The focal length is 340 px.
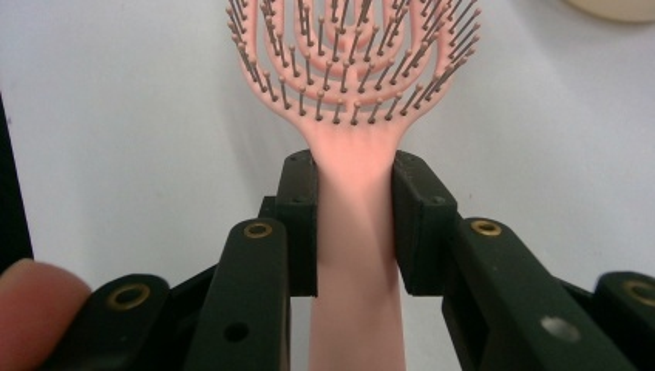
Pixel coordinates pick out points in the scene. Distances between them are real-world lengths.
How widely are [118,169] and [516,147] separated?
0.629ft

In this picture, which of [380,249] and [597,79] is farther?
[597,79]

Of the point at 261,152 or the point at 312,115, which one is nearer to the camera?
the point at 312,115

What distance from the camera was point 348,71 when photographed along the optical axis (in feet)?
0.30

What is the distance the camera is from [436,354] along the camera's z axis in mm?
136

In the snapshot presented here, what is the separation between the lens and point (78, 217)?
0.494ft

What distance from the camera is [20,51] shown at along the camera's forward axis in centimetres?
17.5

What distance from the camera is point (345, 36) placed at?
0.297 ft

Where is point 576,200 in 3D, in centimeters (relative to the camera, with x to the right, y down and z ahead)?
(11.8, 0.7, 15.7)

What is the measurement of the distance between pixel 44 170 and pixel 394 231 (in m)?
0.17

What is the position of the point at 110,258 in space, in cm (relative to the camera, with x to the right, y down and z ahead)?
(-9.4, 3.2, 14.5)

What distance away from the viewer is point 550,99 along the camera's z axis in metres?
0.17

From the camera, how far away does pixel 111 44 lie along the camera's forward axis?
0.18m

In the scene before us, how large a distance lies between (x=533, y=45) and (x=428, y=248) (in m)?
0.16

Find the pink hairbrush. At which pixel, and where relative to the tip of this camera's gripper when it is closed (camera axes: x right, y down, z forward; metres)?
[356,201], offset (-0.001, -0.002, -0.018)

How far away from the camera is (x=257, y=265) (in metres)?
0.06

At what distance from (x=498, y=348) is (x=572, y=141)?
0.15 meters

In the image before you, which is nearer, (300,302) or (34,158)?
(300,302)
